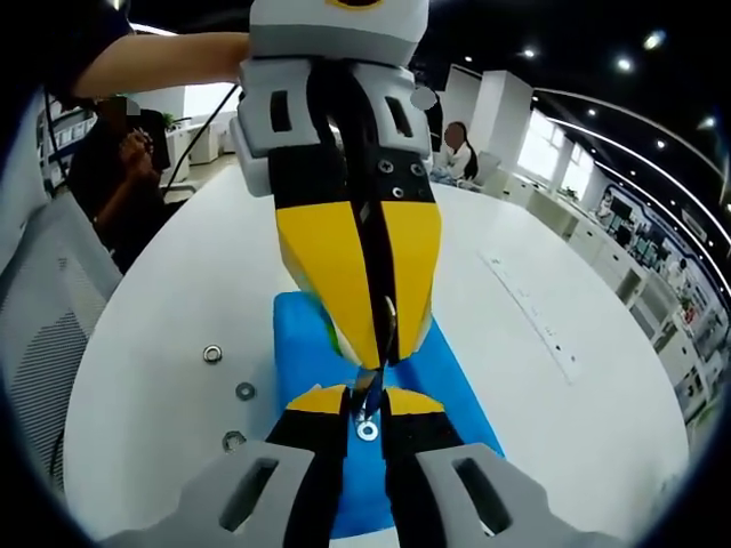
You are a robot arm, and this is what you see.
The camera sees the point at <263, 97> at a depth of 0.063 m.
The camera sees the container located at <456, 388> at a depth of 0.150 m.
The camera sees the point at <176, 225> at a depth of 0.313 m.
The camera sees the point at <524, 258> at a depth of 0.455 m.
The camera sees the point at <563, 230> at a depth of 2.434 m.
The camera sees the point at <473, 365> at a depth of 0.219 m.
